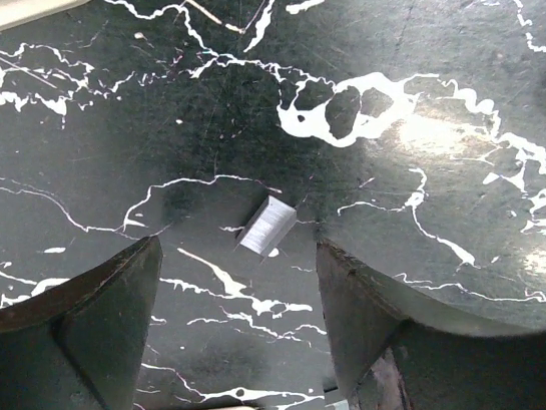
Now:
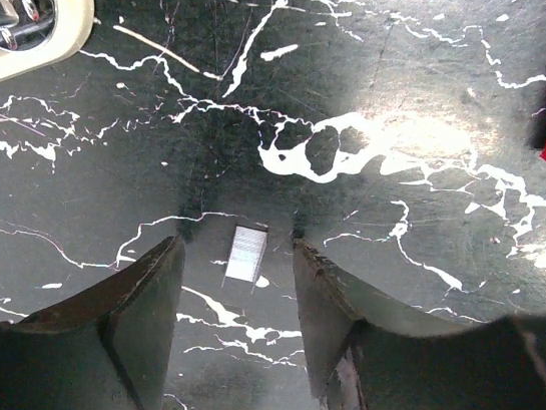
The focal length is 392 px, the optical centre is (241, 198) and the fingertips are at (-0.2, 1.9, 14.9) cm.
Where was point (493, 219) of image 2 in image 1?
[511, 190]
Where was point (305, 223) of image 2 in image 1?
[319, 189]
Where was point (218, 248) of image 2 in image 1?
[230, 213]
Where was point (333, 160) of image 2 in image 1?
[353, 123]
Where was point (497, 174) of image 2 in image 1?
[519, 144]
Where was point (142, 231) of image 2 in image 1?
[152, 193]
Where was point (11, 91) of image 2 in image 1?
[23, 38]
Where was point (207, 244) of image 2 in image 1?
[218, 209]
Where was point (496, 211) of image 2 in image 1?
[514, 182]
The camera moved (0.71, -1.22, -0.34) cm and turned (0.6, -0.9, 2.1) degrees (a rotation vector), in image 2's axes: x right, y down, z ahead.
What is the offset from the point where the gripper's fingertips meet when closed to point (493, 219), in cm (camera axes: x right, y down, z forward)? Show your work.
In image 1: (511, 190)
Lens distortion: small
Without the rotation = (511, 190) rotated by (-0.6, 0.9, -2.1) degrees = (520, 184)
Shift in y = 184 - 219 = -35 px
Pixels from centre = 184 - 198 = -14 px
Depth = (focal length × move down - pixels from centre × move ahead) / shift = (392 × (-1.22) - (-14) × (-0.34)) / (-35) = (-478.24 - 4.76) / (-35) = -483 / (-35) = 13.8 cm
Right of the camera = (x - centre x) × depth / focal length = (493 - 241) × 13.8 / 392 = 8.9 cm
Down from the camera = (y - centre y) × depth / focal length = (219 - 198) × 13.8 / 392 = 0.7 cm
Offset = (right, down, depth) - fingertips = (8.9, 0.7, 13.8) - (-0.2, 1.9, 14.9) = (9.1, -1.2, -1.1) cm
Between the fingers? no
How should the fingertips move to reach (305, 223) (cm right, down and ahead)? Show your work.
In image 1: (319, 189)
Lens distortion: small
Without the rotation = (319, 189) rotated by (-0.6, 0.9, -2.1) degrees = (325, 190)
Shift in y = 190 - 223 = -33 px
Pixels from centre = 190 - 198 = -8 px
Depth = (focal length × move down - pixels from centre × move ahead) / shift = (392 × (-1.22) - (-8) × (-0.34)) / (-33) = (-478.24 - 2.72) / (-33) = -480.96 / (-33) = 14.6 cm
Right of the camera = (x - centre x) × depth / focal length = (305 - 241) × 14.6 / 392 = 2.4 cm
Down from the camera = (y - centre y) × depth / focal length = (223 - 198) × 14.6 / 392 = 0.9 cm
Offset = (right, down, depth) - fingertips = (2.4, 0.9, 14.6) - (-0.2, 1.9, 14.9) = (2.6, -1.0, -0.3) cm
Between the fingers? maybe
